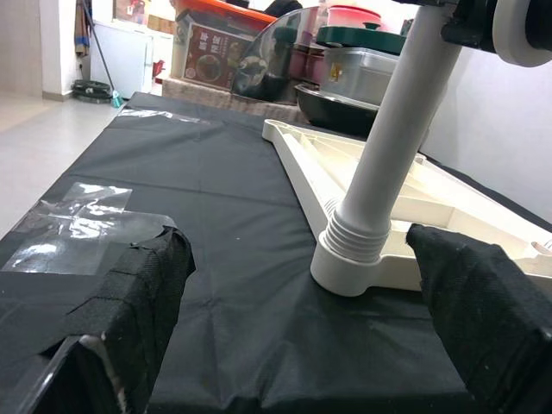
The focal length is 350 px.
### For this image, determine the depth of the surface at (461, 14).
approx. 18.9 cm

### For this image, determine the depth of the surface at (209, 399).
approx. 19.6 cm

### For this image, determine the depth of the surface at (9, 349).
approx. 19.2 cm

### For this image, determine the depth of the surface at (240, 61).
approx. 129.8 cm

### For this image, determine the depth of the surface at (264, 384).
approx. 21.1 cm

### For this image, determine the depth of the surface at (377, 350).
approx. 25.6 cm

